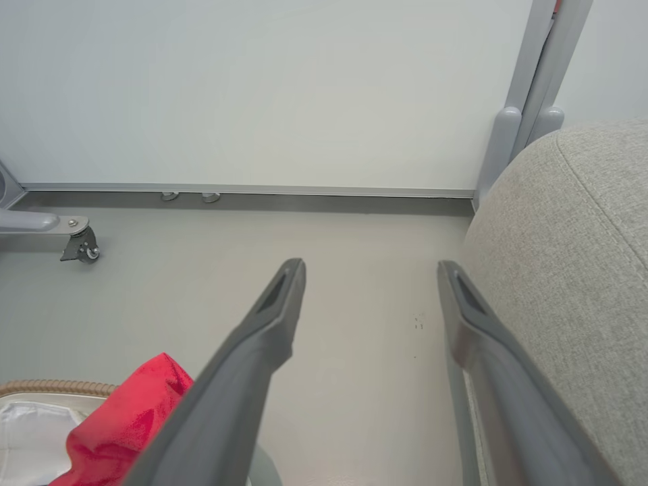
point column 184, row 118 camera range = 57.0 centimeters
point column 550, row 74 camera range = 44.3 centimeters
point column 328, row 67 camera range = 48.2 centimeters
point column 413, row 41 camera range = 44.0 centimeters
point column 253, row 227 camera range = 68.5 centimeters
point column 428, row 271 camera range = 56.7 centimeters
